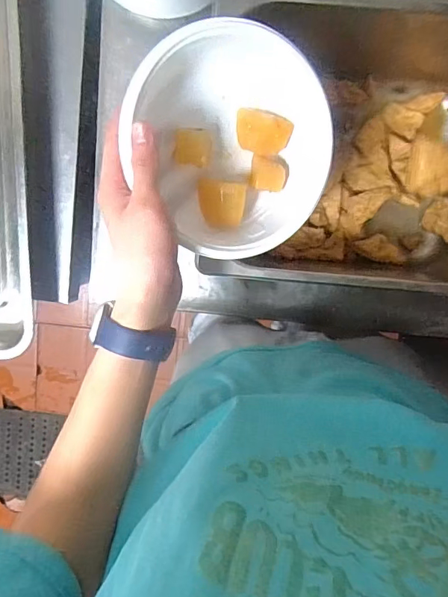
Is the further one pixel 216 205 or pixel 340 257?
pixel 340 257

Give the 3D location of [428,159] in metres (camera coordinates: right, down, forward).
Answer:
(0.191, -0.130, 0.422)

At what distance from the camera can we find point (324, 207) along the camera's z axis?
0.546 m

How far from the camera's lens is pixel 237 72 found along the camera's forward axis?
1.306 feet

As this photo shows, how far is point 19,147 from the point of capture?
0.520m

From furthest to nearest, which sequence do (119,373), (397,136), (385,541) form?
1. (397,136)
2. (119,373)
3. (385,541)

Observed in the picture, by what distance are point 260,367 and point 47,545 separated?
0.223m

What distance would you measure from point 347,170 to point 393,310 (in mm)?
200

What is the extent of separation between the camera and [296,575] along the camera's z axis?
0.212 metres

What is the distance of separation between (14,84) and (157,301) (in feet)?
1.199

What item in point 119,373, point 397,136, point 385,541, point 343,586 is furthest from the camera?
point 397,136

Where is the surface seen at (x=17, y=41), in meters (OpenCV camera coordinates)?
(-0.234, -0.292, 0.513)

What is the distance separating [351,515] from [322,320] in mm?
415

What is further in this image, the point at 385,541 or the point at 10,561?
the point at 10,561

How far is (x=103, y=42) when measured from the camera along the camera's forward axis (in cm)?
54.8

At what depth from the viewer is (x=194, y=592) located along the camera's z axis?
0.643 feet

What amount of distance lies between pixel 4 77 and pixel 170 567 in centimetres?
55.4

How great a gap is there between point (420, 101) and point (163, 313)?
0.430m

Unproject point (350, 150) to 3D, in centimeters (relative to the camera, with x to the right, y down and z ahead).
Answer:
(15.6, -18.2, 55.7)

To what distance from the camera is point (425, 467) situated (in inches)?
11.16

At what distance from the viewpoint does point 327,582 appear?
8.28 inches

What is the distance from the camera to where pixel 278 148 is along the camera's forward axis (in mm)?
405

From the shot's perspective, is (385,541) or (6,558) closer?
(385,541)
